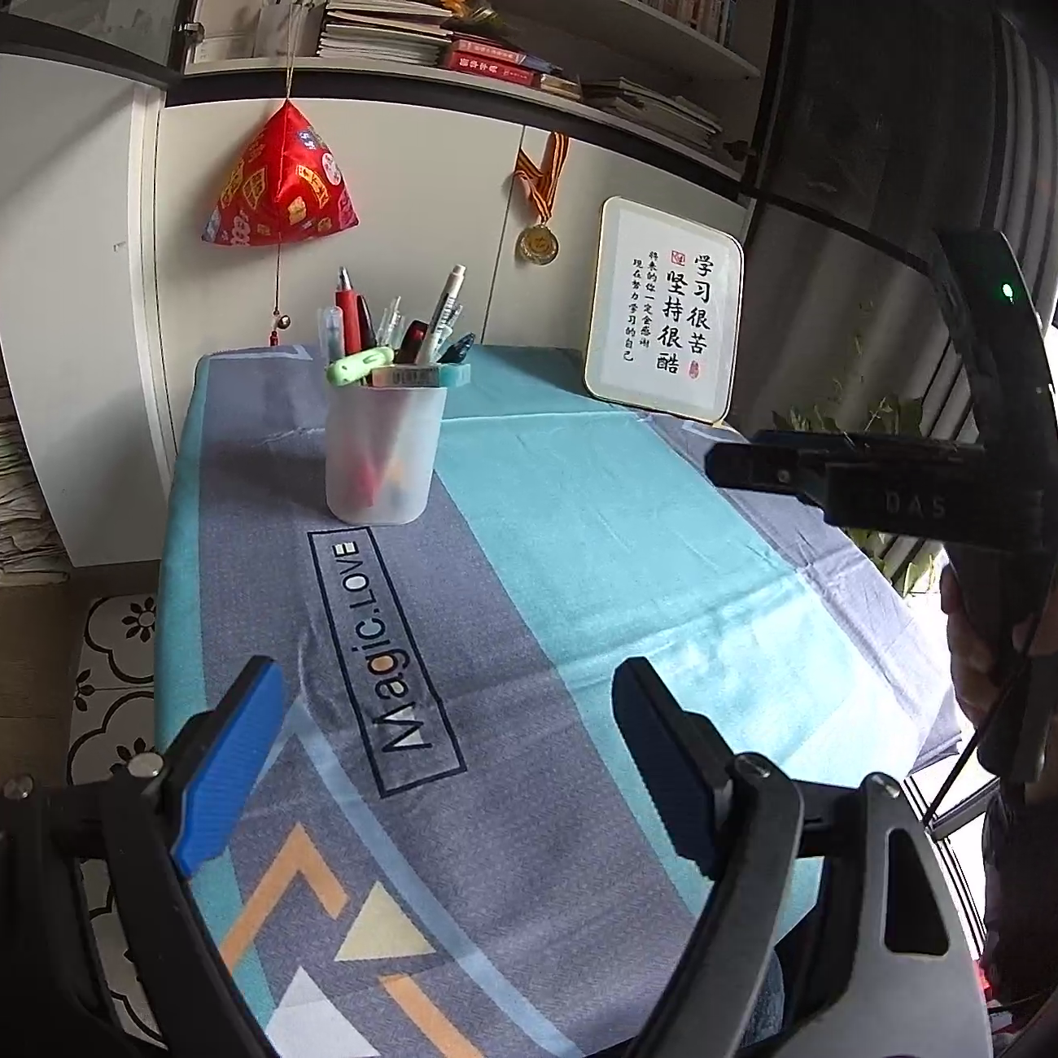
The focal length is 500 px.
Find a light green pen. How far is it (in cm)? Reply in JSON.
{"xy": [356, 365], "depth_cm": 23.5}
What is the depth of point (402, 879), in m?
0.155
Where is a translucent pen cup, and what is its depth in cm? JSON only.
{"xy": [382, 435], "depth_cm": 26.1}
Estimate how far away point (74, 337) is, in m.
0.498
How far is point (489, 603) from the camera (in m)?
0.271
